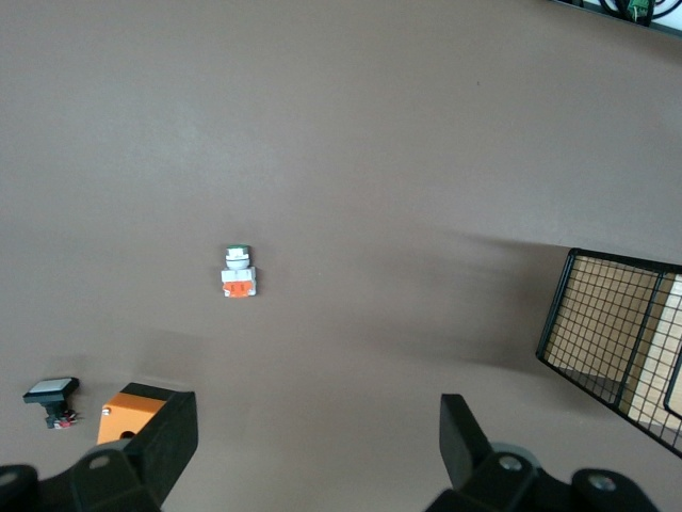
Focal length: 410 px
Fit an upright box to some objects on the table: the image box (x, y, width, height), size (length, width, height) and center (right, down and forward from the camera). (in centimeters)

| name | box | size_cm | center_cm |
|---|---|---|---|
| white and orange connector | [222, 244, 35, 54] | [6.2, 3.8, 2.9] | [-12.6, 1.9, 51.7] |

